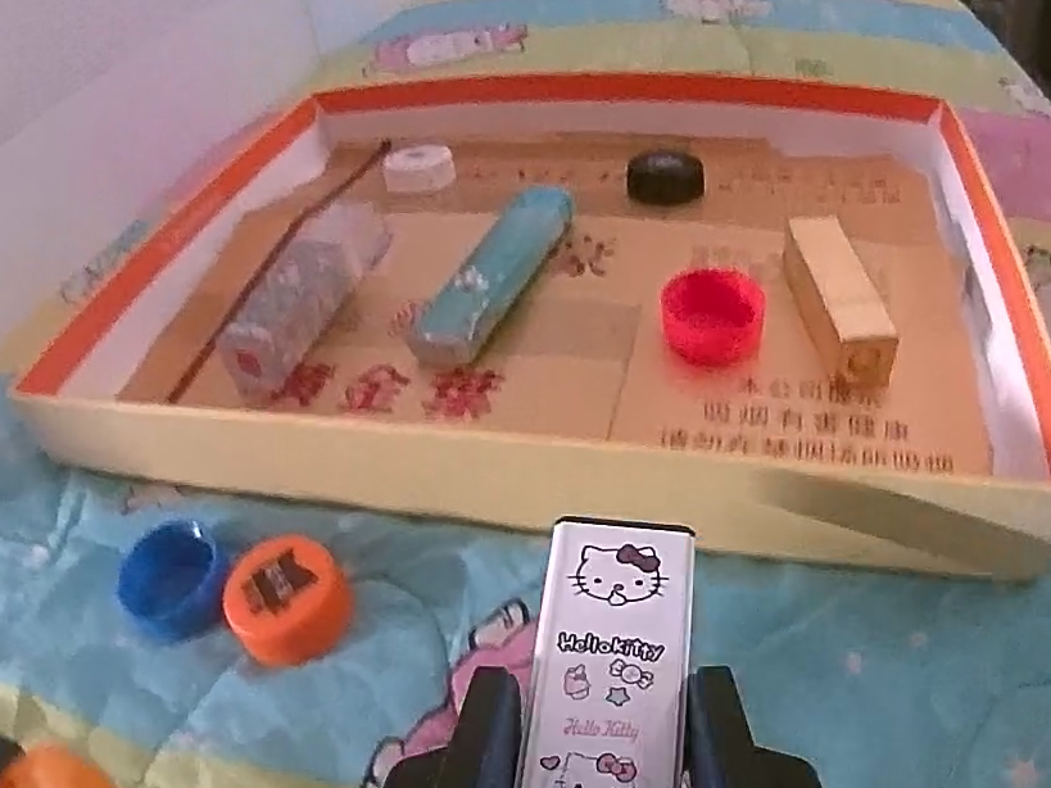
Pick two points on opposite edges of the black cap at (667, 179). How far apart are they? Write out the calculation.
Real size ~ 3.0 cm
Edge pixels: (625, 179), (705, 179)
Size in the image = 705 - 625 = 80 px
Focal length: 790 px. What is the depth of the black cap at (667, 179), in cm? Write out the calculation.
Depth = focal length * real size / size in the image = 790 * 3.0 / 80 = 29.6 cm
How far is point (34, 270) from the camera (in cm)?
29.6
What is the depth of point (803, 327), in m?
0.230
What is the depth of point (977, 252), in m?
0.238
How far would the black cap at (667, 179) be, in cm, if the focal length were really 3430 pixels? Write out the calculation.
Depth = focal length * real size / size in the image = 3430 * 3.0 / 80 = 128.6 cm
